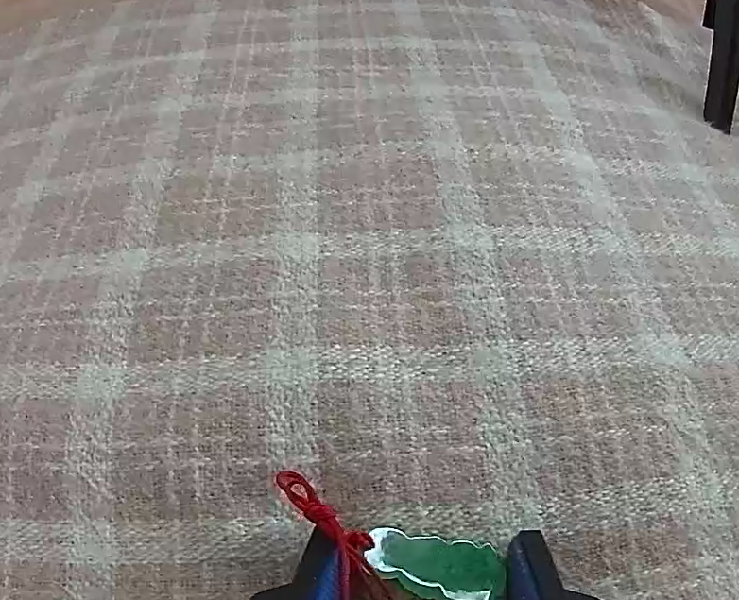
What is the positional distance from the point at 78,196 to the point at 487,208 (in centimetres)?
13.2

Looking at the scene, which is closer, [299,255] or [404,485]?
[404,485]

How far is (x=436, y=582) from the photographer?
0.10 metres

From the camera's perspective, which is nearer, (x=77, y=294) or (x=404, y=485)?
(x=404, y=485)

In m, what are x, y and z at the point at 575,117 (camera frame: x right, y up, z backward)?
(0.076, 0.073, -0.207)

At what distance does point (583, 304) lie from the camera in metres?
0.15

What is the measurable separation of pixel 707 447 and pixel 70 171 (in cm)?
21.6

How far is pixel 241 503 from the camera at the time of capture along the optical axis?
0.12 meters

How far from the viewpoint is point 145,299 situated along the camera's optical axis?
5.86 inches

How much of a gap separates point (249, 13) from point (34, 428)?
8.48 inches

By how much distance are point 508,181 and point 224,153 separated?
93 millimetres

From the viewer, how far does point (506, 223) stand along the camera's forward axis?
0.550ft

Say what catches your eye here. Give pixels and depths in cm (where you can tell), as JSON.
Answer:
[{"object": "green jade pendant", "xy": [444, 564], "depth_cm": 10.5}, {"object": "plaid blanket", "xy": [232, 274], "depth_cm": 15.4}, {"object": "red cord", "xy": [353, 562]}]

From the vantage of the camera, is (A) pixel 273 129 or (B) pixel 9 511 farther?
(A) pixel 273 129

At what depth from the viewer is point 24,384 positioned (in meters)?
0.13

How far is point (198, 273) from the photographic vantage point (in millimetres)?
154

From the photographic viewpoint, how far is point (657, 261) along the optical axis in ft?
0.53

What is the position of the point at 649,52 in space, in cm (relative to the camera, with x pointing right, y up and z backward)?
(13.7, 13.2, -25.4)
